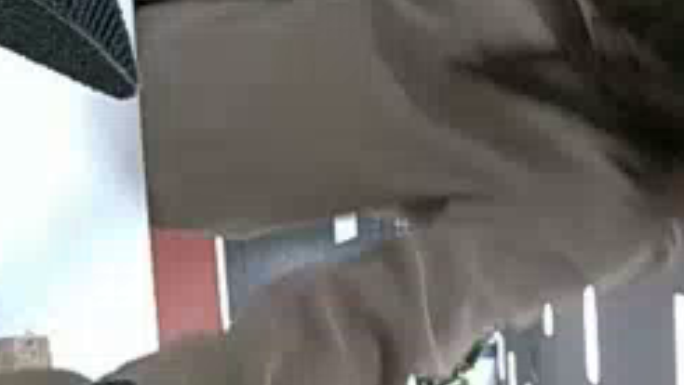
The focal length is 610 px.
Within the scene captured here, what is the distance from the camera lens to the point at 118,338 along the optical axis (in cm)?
51.5

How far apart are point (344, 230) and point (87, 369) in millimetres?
6979

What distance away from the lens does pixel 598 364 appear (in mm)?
5906

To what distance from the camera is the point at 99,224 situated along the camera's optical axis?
19.93 inches

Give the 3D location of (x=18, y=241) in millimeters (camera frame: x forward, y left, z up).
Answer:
(413, 217, -33)

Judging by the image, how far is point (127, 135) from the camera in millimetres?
563

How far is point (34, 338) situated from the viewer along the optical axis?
1.319 ft

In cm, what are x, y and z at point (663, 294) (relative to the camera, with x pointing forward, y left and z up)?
(419.6, -231.8, -73.3)

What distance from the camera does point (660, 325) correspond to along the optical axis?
4.254m

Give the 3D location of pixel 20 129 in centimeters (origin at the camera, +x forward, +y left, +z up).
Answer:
(43.0, 22.1, 4.3)

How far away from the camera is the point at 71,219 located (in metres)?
0.472

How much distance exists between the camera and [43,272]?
433 mm

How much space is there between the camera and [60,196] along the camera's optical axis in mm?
461
